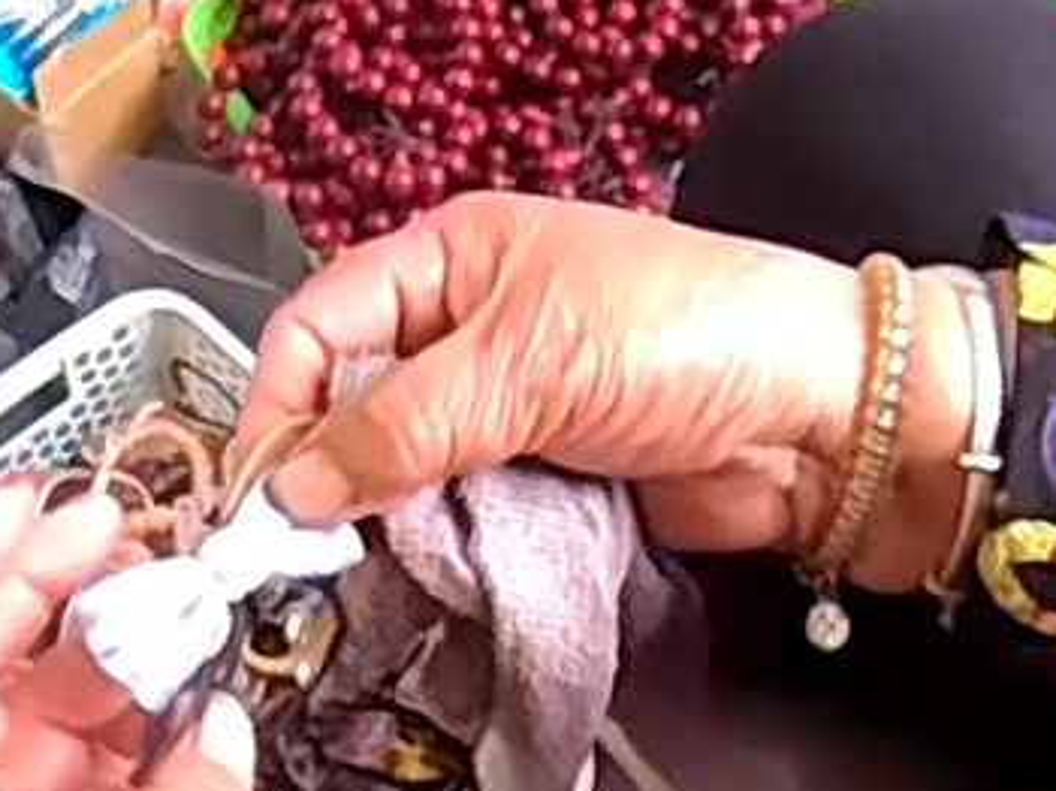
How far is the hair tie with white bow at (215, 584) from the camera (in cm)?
32.2
